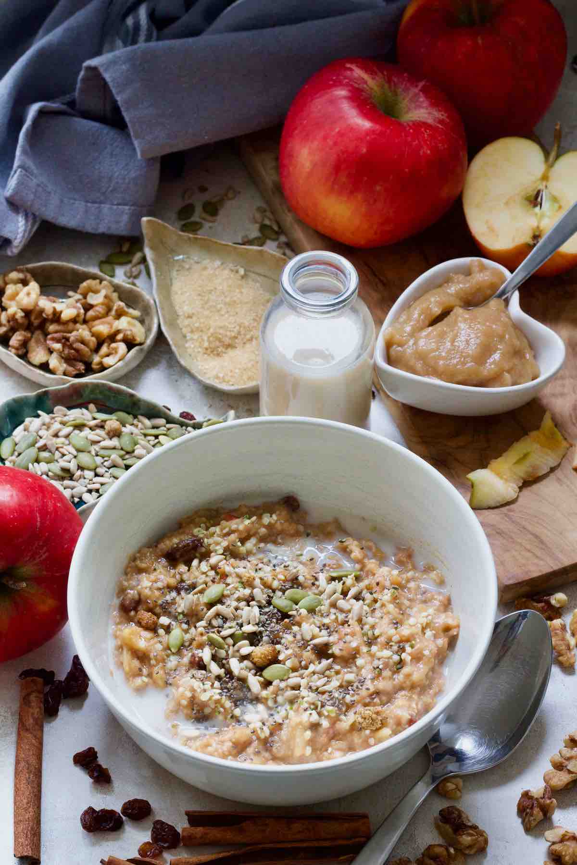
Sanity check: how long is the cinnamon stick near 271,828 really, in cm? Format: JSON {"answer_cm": 6.6}
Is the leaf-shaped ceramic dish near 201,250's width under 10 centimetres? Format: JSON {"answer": true}
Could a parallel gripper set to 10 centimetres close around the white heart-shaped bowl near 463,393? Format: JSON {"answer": true}
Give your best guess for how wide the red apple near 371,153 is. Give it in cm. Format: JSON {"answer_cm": 8.1}
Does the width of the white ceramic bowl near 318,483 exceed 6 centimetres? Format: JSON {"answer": true}
